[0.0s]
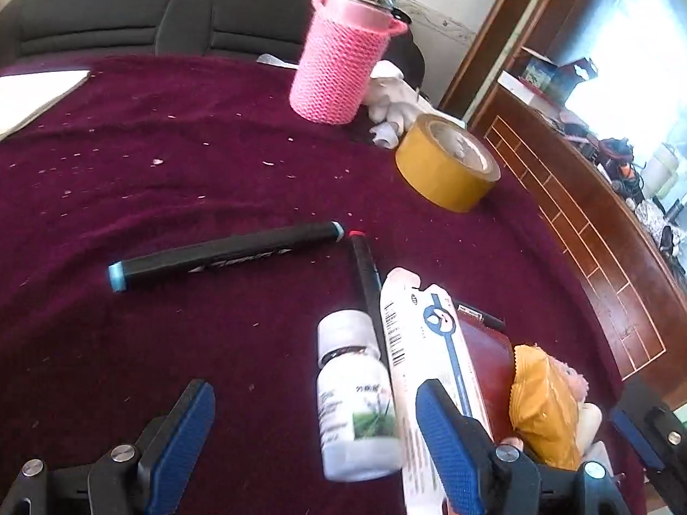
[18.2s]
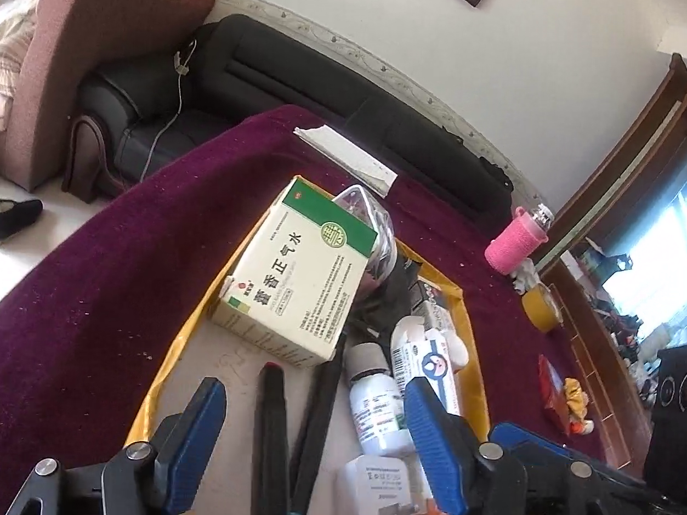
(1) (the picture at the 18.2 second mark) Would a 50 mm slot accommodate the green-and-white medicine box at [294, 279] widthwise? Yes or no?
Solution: no
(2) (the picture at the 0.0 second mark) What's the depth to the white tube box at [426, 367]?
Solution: about 148 mm
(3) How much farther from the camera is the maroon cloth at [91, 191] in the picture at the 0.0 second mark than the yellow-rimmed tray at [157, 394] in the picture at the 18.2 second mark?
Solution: 68 mm
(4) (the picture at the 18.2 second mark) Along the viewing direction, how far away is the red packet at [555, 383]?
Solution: about 422 mm
